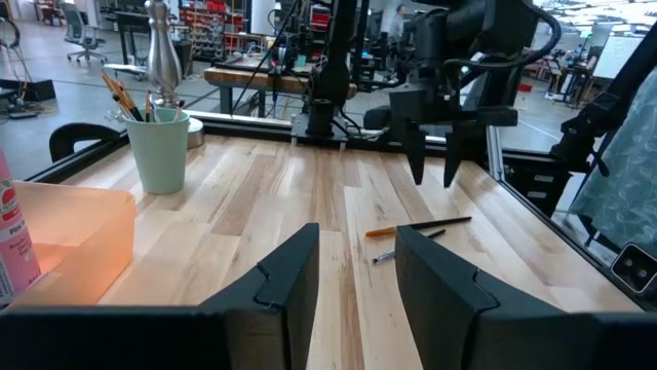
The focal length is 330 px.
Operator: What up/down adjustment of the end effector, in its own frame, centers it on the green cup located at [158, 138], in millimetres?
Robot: 30 millimetres down
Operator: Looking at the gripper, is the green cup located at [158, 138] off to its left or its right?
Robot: Left
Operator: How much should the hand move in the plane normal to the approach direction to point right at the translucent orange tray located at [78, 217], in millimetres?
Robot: 274 millimetres to the left, 89 millimetres down
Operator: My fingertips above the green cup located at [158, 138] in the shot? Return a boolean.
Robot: False
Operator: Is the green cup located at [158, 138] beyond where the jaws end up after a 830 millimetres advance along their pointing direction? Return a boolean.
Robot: False
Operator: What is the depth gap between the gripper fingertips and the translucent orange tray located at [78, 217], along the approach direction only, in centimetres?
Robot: About 21.5 centimetres
